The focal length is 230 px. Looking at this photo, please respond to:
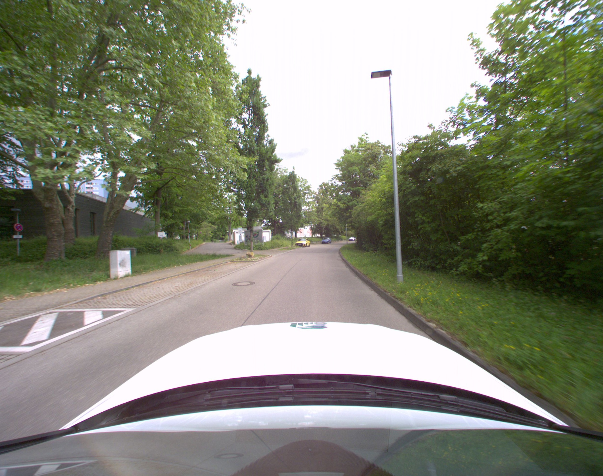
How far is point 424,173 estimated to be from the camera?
23.1 feet

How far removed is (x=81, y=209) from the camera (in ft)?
81.5

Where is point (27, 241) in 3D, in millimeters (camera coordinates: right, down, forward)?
(-26681, 433, 21605)

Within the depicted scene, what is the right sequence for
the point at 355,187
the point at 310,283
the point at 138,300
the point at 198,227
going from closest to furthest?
the point at 138,300, the point at 310,283, the point at 355,187, the point at 198,227

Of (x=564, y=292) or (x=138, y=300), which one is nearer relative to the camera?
(x=564, y=292)

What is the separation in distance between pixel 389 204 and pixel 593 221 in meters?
6.14

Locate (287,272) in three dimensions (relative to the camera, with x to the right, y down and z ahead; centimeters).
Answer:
(-84, 160, 1028)

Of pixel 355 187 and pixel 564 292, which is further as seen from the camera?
pixel 355 187

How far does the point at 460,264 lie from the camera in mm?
6345

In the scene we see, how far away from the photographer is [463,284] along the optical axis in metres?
5.92

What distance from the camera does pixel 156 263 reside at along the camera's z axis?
13445 millimetres

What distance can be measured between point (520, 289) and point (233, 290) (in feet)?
23.3

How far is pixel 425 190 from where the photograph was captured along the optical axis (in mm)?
7977

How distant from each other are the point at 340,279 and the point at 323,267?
3670 millimetres

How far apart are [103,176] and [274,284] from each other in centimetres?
647

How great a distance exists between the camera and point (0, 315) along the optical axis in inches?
182

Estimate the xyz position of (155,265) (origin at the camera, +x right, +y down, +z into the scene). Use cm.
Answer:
(-781, 148, 1176)

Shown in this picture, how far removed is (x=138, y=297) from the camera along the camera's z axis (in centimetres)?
606

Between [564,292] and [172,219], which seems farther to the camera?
[172,219]

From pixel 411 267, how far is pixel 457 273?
2.40 m

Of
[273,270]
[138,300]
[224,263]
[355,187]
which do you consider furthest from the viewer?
[355,187]

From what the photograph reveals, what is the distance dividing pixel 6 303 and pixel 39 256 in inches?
726

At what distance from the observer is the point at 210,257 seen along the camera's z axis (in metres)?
17.3
